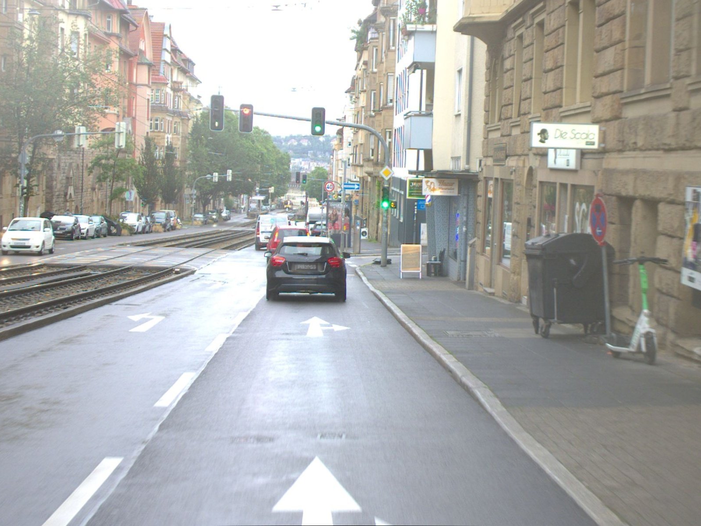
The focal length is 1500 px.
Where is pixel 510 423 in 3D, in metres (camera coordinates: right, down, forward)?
(1.26, 1.25, 11.79)

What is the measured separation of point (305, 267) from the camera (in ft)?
106

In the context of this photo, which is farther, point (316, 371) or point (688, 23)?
point (688, 23)

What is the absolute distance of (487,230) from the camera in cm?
4434

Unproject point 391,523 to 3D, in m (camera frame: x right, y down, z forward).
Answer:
(0.21, 1.33, 7.75)

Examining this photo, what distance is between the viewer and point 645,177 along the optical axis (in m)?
19.7

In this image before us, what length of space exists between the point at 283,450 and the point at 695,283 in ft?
26.3

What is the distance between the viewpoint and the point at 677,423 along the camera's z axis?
1166cm

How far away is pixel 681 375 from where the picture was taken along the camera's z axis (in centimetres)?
1472

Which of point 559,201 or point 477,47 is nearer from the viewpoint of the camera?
point 559,201

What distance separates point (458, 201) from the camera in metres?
48.4

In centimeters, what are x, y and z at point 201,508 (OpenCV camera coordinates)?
(-80, 132, 813)

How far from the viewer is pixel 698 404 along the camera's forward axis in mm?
12588

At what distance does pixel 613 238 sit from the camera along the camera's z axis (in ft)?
63.7

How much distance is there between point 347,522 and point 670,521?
1.68m

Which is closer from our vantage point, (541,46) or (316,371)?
(316,371)

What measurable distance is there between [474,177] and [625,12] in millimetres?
22624

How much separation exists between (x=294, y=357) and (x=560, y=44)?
1287 centimetres

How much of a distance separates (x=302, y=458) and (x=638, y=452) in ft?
7.42

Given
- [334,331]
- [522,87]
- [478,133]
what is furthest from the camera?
[478,133]

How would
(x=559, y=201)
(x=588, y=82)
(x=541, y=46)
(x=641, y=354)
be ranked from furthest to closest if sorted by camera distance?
(x=541, y=46)
(x=559, y=201)
(x=588, y=82)
(x=641, y=354)

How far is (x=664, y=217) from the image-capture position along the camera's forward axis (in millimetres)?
19342

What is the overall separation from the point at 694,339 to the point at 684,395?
365 centimetres
